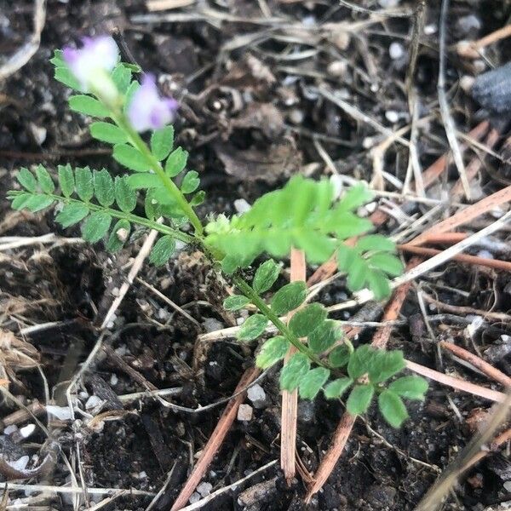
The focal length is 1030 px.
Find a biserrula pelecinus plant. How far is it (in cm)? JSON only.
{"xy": [223, 234], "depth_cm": 11.7}
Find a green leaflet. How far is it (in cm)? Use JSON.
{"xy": [289, 297], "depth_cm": 12.8}
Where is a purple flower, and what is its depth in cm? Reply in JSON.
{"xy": [150, 106], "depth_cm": 12.7}
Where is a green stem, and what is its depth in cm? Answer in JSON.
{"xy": [159, 171], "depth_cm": 11.7}
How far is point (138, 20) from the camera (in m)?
0.174
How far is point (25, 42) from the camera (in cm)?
16.5
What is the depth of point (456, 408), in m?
0.139
